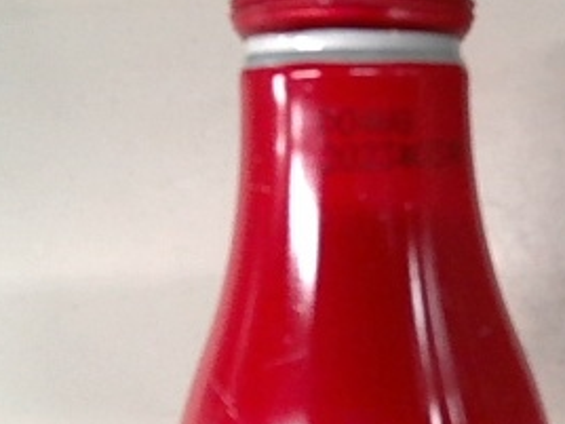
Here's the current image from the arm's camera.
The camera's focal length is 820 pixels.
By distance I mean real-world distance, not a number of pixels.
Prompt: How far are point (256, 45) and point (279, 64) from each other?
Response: 0.5 centimetres.

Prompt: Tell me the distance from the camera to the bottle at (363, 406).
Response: 8.8 centimetres.

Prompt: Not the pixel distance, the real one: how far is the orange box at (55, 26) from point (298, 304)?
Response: I don't see any orange box in this image.

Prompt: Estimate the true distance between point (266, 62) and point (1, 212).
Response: 14.1 centimetres.

